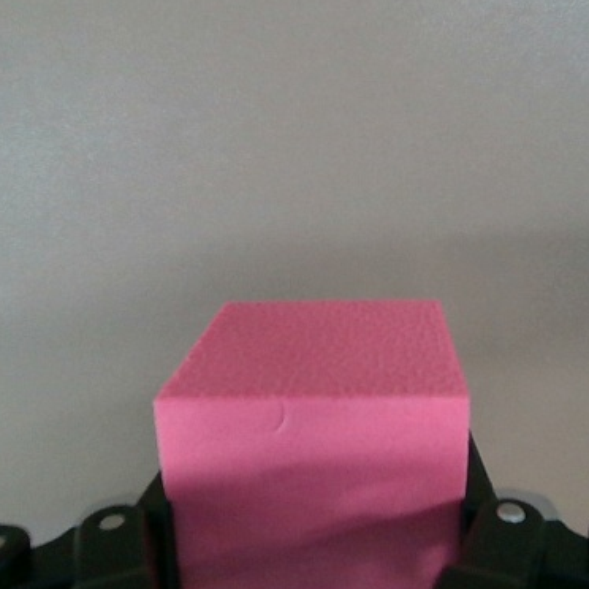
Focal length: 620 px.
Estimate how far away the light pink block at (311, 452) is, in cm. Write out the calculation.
True span ≈ 6.1 cm
Edges: (160, 452), (466, 452)
Apparent span = 466 - 160 = 306 px
Depth = focal length * true span / apparent span = 620 * 6.1 / 306 = 12.4 cm
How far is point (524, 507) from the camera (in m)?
0.11
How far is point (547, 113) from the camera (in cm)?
26.4
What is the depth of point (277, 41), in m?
0.27
